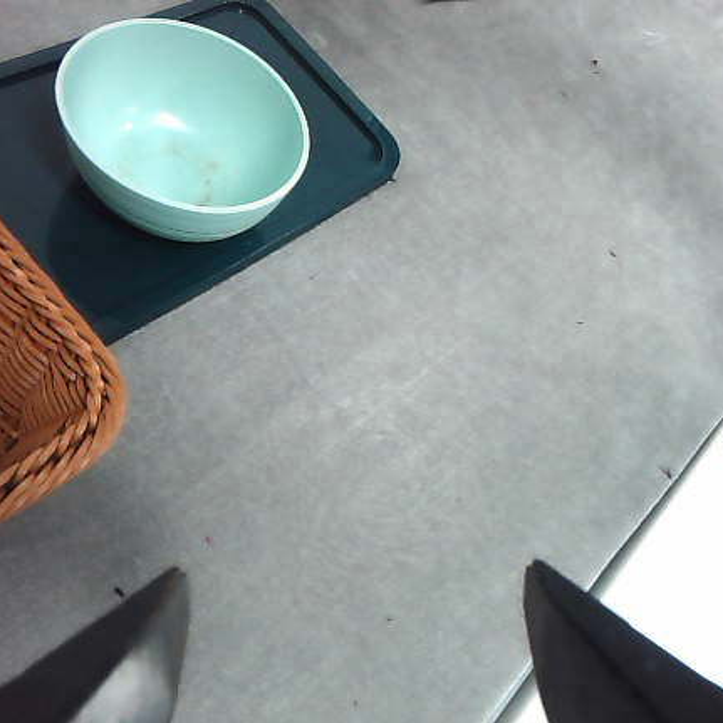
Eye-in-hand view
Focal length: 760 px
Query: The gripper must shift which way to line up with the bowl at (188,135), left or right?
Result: Left.
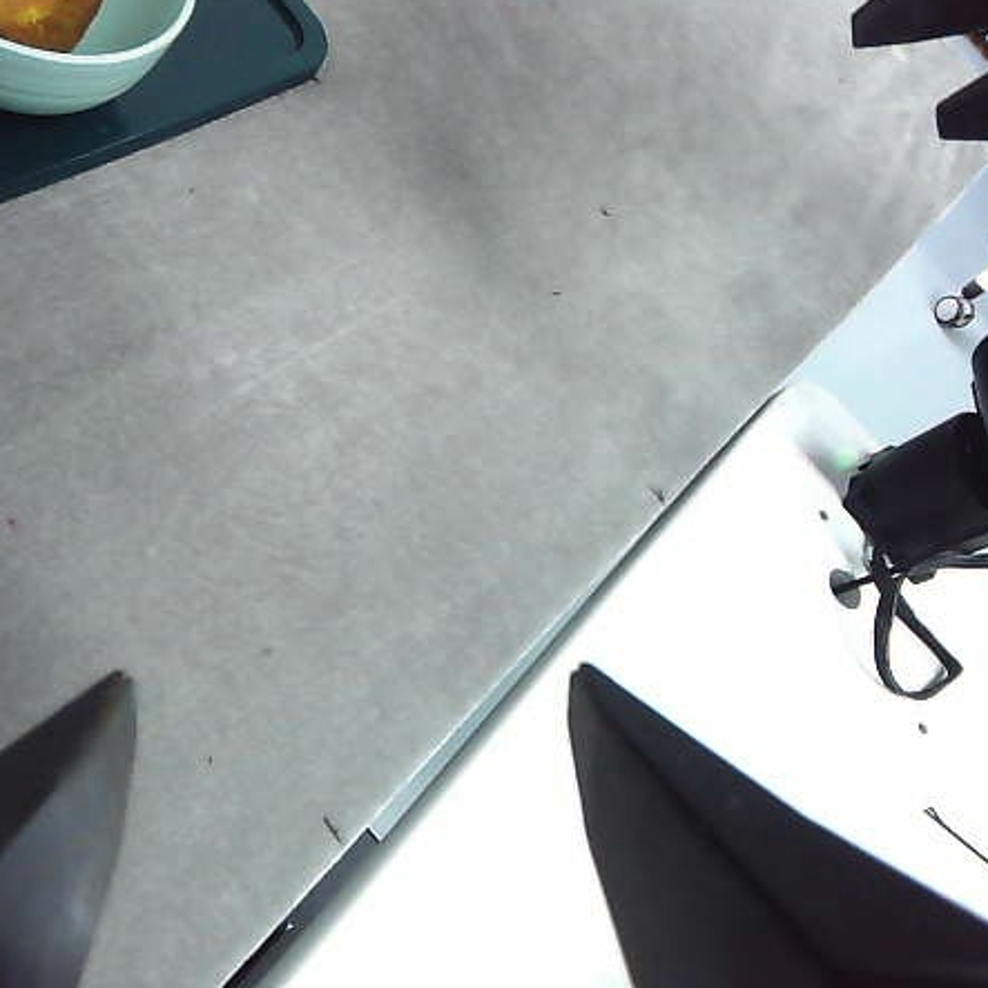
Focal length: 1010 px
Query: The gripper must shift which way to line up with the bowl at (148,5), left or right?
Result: Left.
